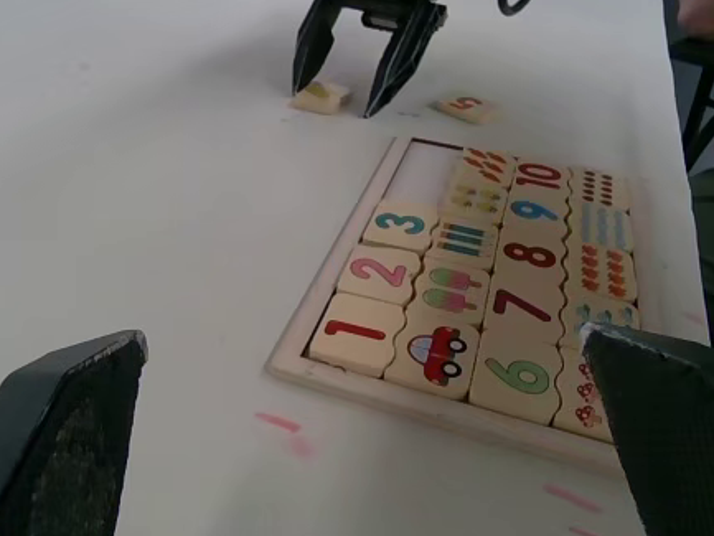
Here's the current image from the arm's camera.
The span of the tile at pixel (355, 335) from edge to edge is 0.027m.
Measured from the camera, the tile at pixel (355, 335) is 0.233m away.
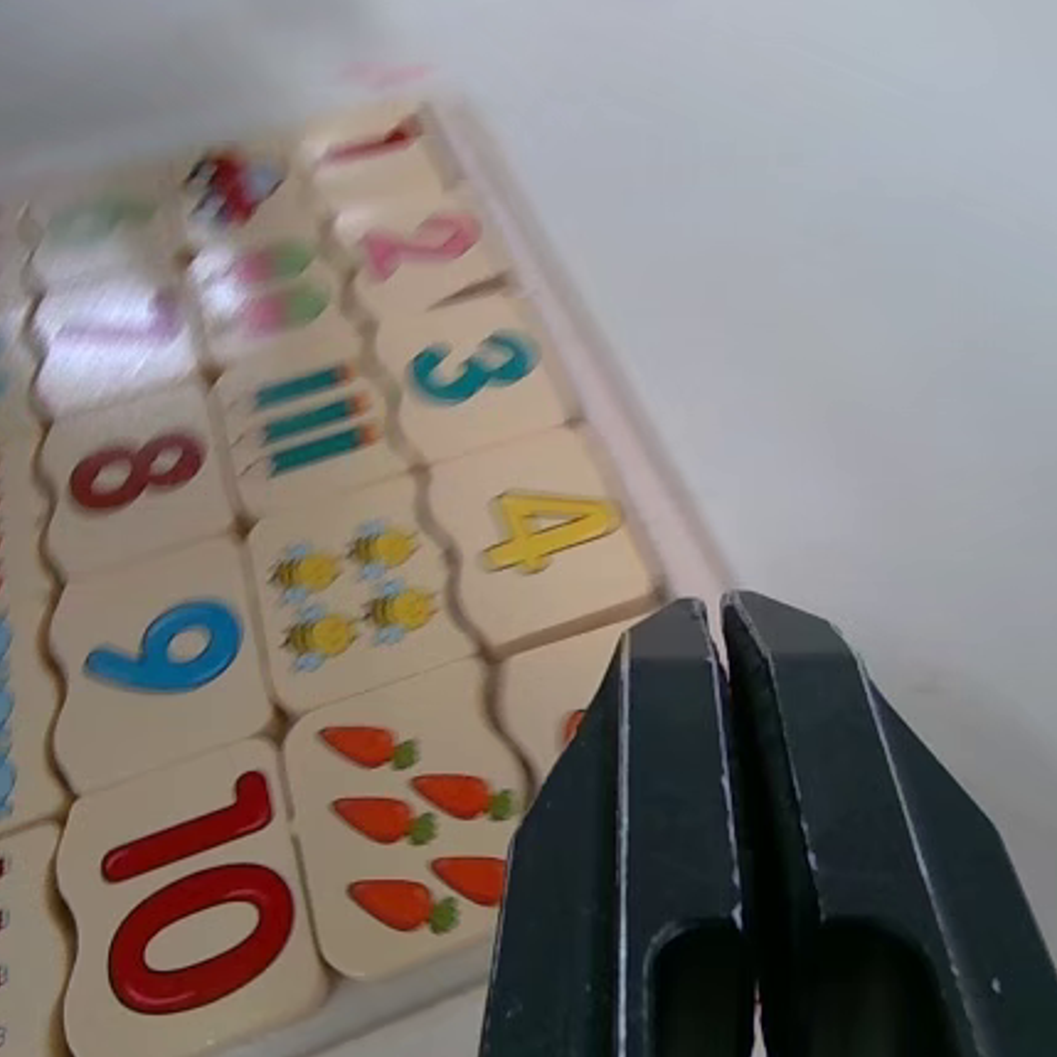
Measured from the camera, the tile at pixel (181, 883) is 0.116m away.
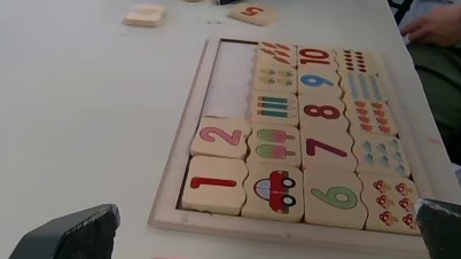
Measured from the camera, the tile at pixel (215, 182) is 0.217m away.
